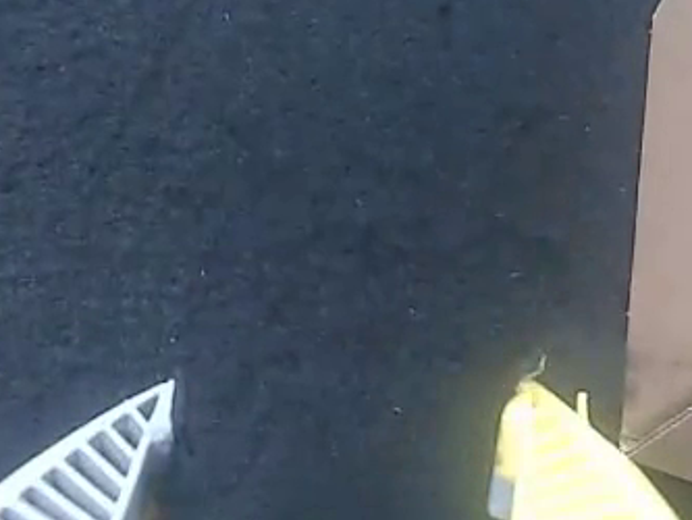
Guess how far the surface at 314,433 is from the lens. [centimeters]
20.1 cm or so.
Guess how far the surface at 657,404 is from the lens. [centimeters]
20.4 cm or so.
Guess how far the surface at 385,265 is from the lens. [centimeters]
22.6 cm or so.
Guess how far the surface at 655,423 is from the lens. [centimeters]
20.3 cm or so.
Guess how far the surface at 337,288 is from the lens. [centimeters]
21.9 cm or so.
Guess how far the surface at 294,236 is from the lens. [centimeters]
22.3 cm or so.
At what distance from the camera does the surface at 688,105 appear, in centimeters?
23.4 cm or so.
